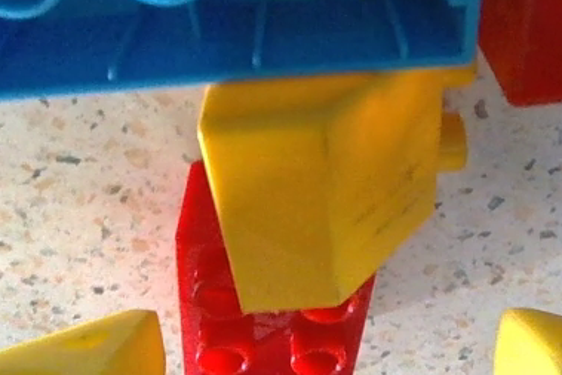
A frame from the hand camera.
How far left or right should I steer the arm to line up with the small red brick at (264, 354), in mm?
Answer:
Left: 11 mm.
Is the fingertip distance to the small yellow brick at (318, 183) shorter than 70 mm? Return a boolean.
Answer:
True
